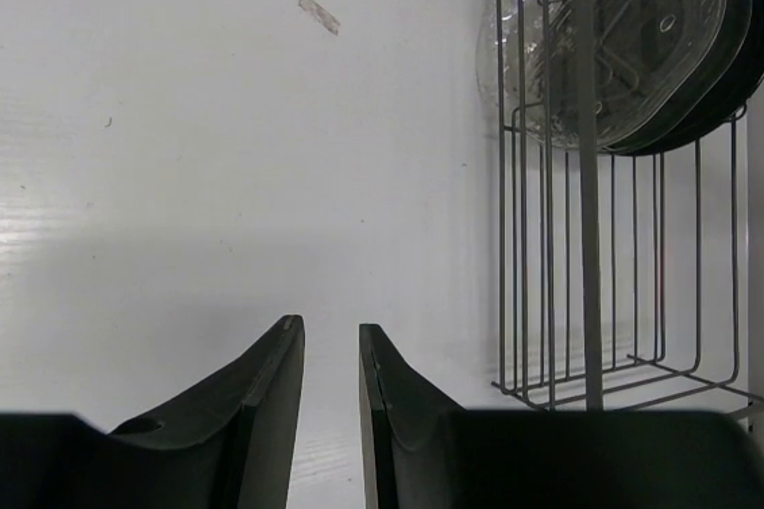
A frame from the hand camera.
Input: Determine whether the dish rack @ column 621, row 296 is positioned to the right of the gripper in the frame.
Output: yep
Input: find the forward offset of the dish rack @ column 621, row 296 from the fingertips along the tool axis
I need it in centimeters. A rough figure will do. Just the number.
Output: 21
